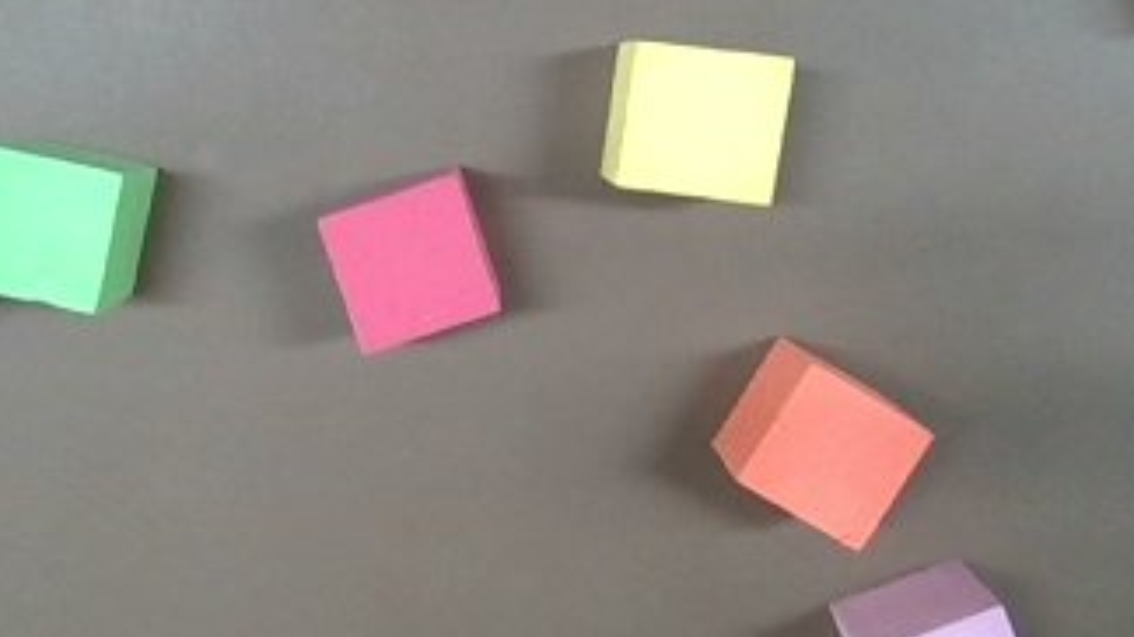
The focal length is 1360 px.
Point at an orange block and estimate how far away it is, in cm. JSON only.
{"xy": [817, 442], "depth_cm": 56.5}
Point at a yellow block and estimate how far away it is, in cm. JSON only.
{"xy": [698, 113], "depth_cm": 54.5}
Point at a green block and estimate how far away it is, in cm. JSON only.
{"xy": [61, 215], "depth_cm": 55.5}
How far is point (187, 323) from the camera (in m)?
0.622
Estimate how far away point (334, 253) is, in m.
0.557
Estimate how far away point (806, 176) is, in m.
0.608
